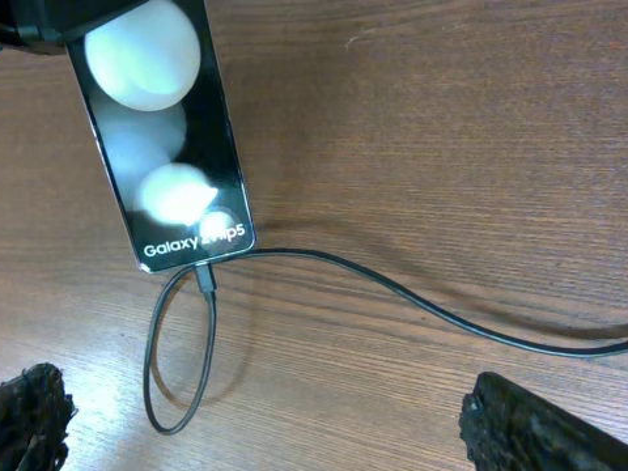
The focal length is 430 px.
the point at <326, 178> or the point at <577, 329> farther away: The point at <326, 178>
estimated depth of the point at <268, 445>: 27.7 centimeters
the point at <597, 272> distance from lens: 21.5 centimeters
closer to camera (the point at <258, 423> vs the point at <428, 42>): The point at <428, 42>
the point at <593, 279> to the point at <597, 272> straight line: 0.4 centimeters
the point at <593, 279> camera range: 21.6 centimeters
